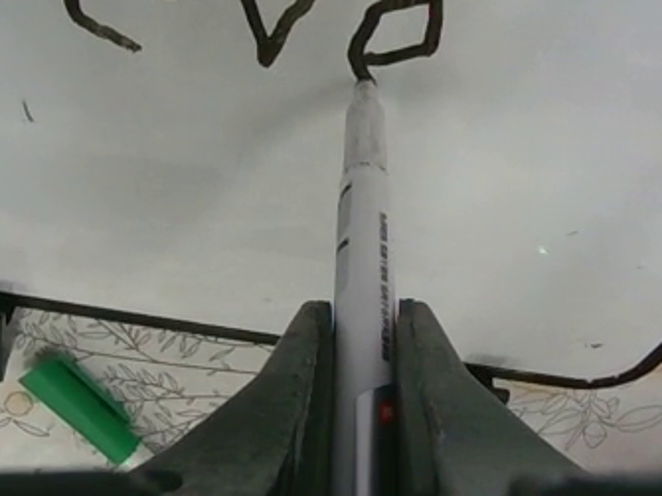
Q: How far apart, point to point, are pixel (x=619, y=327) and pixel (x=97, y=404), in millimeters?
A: Approximately 166 millimeters
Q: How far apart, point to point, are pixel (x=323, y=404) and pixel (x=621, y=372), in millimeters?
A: Approximately 206 millimeters
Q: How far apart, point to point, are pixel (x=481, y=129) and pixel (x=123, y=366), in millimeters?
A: Approximately 153 millimeters
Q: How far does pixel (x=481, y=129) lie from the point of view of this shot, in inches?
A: Approximately 7.5 inches
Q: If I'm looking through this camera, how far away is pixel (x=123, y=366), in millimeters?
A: Approximately 285 millimeters
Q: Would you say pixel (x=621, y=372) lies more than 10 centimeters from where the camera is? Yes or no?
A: Yes
